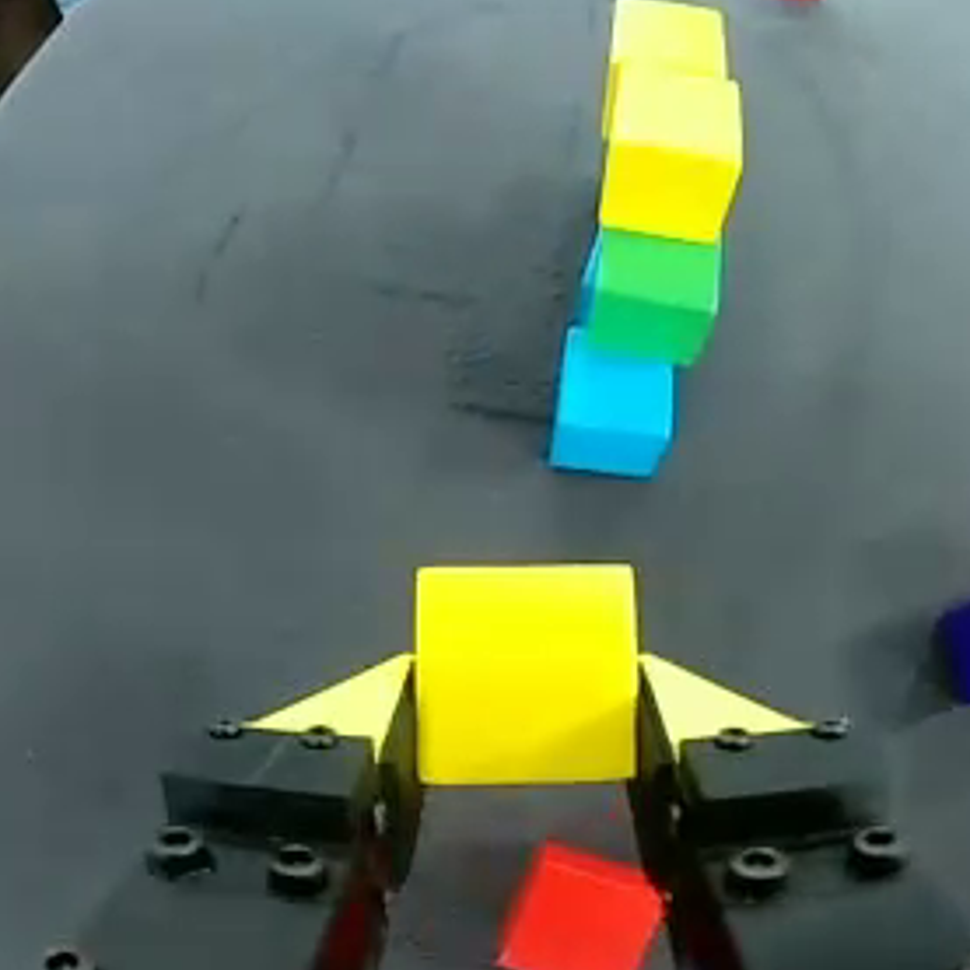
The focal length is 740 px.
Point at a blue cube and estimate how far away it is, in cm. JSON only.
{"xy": [618, 404], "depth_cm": 19.3}
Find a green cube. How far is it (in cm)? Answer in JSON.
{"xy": [649, 285], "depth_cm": 17.6}
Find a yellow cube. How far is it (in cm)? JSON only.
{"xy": [527, 653], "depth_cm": 9.9}
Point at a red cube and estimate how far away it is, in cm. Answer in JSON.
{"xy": [586, 912], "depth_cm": 13.6}
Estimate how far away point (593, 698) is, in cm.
9.6
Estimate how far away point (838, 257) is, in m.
0.256
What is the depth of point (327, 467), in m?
0.215
